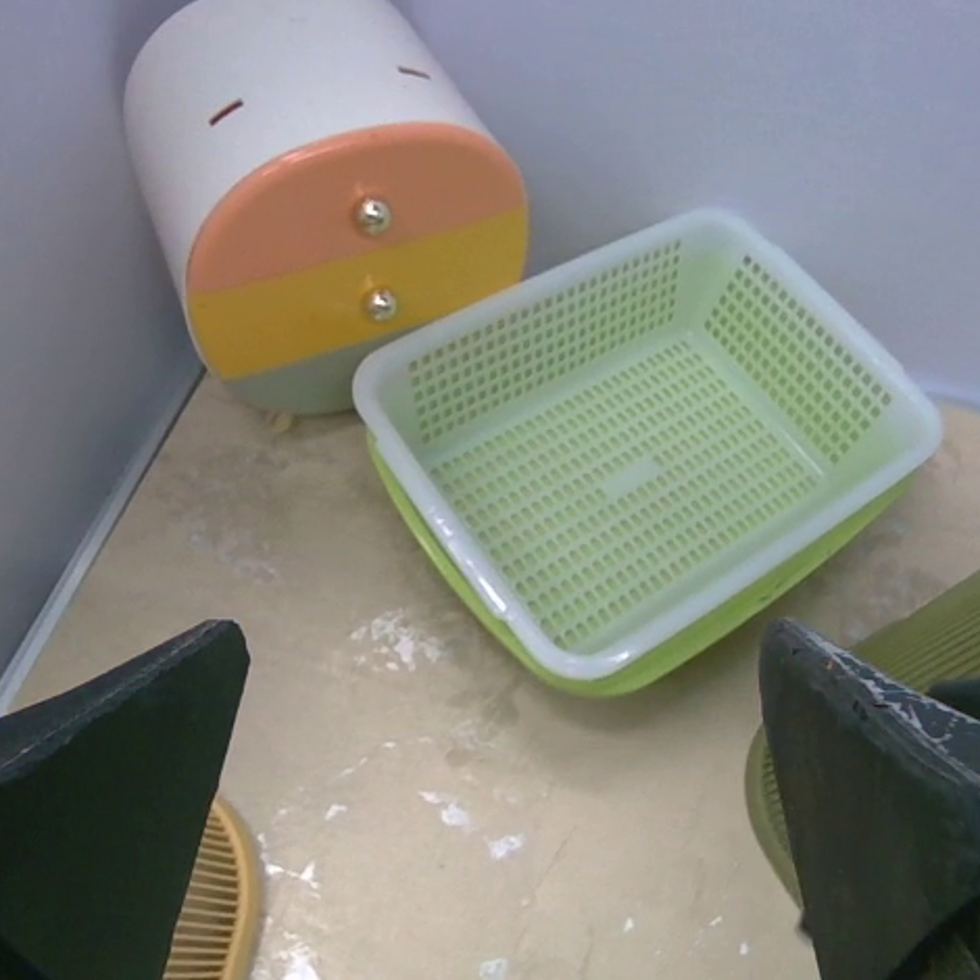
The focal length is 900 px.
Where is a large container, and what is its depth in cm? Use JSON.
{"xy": [332, 188], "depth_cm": 49.7}
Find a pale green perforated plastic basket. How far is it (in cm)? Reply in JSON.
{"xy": [651, 426], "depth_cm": 72.4}
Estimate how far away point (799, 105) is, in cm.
62.0
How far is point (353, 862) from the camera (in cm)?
53.8
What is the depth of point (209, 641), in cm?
13.1
